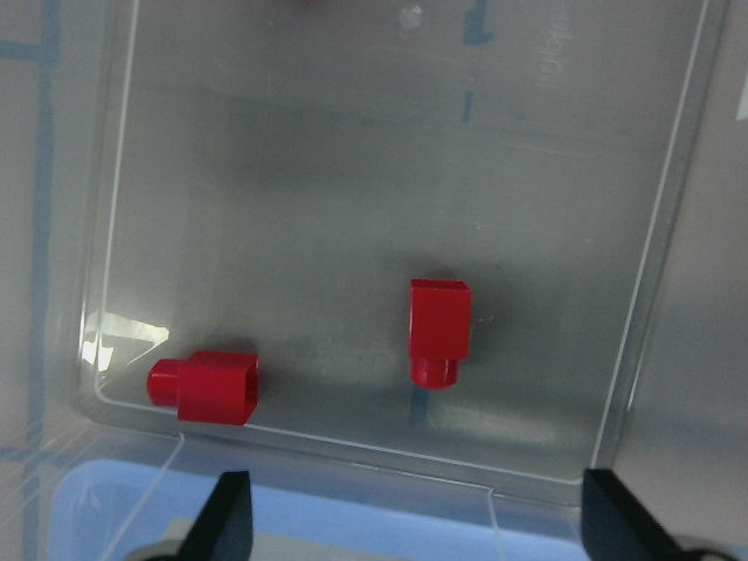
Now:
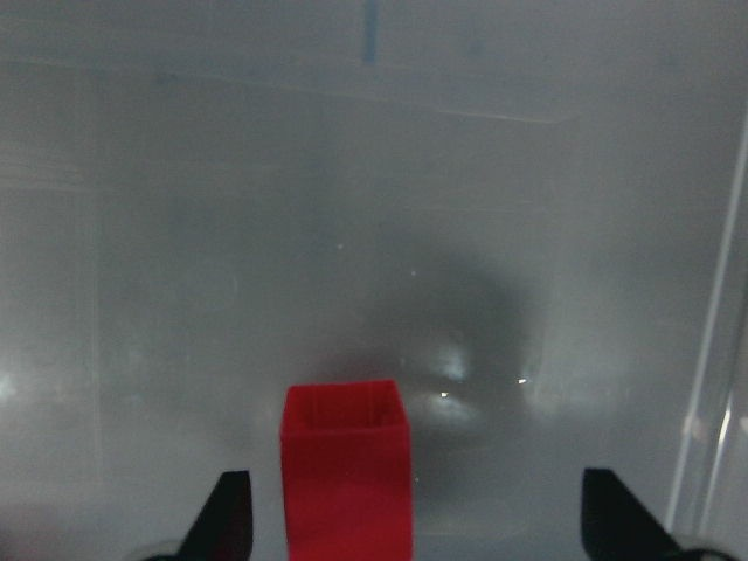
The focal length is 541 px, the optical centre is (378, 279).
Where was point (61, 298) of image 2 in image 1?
[300, 226]
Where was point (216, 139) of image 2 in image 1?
[385, 153]
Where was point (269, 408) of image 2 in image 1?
[394, 295]
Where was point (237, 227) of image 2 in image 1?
[390, 198]
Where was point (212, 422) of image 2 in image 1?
[364, 299]
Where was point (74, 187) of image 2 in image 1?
[315, 172]
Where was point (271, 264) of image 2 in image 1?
[405, 219]
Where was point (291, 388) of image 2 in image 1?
[411, 279]
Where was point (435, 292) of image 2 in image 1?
[488, 242]
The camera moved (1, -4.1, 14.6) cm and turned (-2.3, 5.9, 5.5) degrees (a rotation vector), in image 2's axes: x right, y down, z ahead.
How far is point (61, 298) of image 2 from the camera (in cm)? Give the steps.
Match in image 1: (300, 226)
Lens distortion: small
Corrected for the turn = (300, 226) rotated by (2.3, -5.9, -5.5) degrees = (236, 213)
Disparity in x = 236 − 61 = 175 px
Pixels from centre = 236 − 378 = -142 px
Depth = (focal length × move right − pixels from centre × move ahead) / disparity = (541 × 1 − (-142) × 14.6) / 175 = (541 − (-2073.2)) / 175 = 2614.2 / 175 = 14.9 cm
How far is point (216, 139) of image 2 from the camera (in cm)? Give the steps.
Match in image 1: (385, 153)
Lens distortion: small
Corrected for the turn = (385, 153) rotated by (2.3, -5.9, -5.5) degrees = (316, 132)
Disparity in x = 316 − 216 = 100 px
Pixels from centre = 316 − 378 = -62 px
Depth = (focal length × move right − pixels from centre × move ahead) / disparity = (541 × 1 − (-62) × 14.6) / 100 = (541 − (-905.2)) / 100 = 1446.2 / 100 = 14.5 cm
